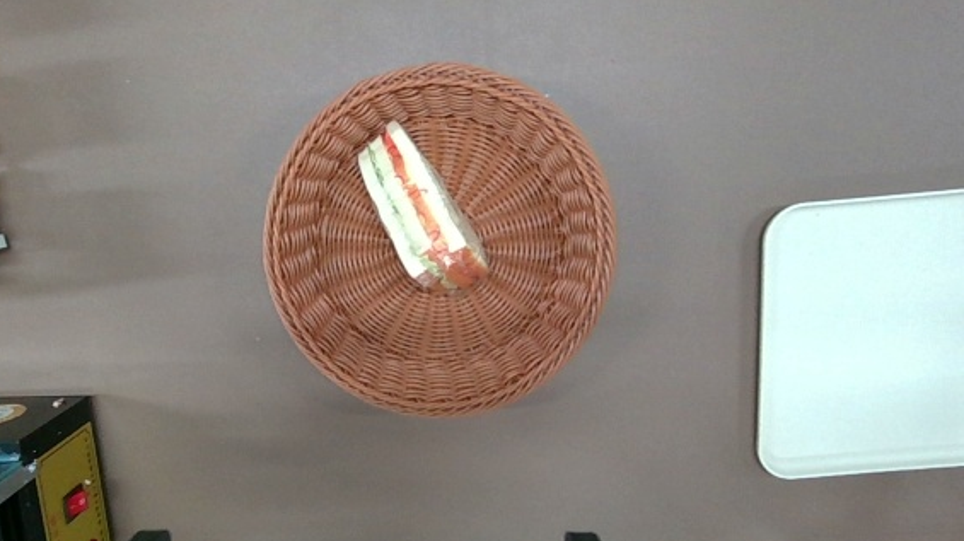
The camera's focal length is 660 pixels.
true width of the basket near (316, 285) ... 0.294 m.
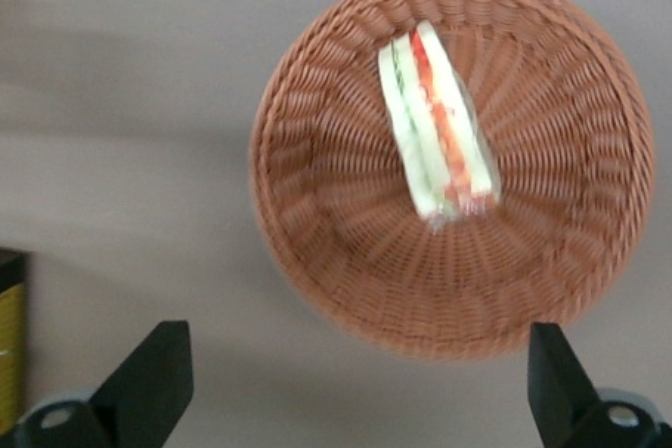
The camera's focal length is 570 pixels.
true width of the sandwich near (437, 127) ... 0.056 m.
